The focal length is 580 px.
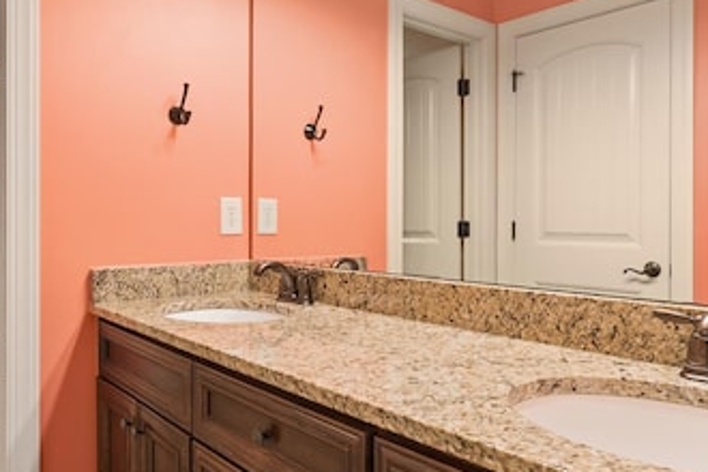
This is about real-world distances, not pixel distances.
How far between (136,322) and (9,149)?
60 cm

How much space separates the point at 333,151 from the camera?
187 cm

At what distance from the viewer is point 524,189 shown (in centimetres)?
129

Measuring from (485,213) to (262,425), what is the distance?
703 mm

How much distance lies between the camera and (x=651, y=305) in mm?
1082

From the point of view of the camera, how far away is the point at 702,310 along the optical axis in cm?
102

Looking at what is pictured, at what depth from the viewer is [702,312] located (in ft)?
3.33

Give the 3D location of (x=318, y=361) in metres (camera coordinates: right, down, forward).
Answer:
(-0.07, 0.22, 1.04)

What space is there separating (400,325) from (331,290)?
0.38m

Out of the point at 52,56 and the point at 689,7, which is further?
the point at 52,56

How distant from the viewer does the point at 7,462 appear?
1.53 metres

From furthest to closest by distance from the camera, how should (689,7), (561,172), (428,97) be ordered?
(428,97), (561,172), (689,7)

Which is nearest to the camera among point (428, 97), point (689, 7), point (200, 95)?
point (689, 7)

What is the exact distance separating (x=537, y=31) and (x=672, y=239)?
19.7 inches

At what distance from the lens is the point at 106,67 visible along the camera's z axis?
1.69 metres

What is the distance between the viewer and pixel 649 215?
1.10 m

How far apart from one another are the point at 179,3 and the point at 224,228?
75 cm

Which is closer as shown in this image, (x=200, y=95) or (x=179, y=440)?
(x=179, y=440)

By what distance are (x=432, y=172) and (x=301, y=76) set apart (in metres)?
0.68

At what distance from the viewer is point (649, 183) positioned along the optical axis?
3.58 feet

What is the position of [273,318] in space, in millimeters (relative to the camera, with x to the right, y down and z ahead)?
(-233, 233, 1654)

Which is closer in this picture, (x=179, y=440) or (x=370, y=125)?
(x=179, y=440)

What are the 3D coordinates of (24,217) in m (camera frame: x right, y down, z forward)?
(-0.90, -0.05, 1.53)
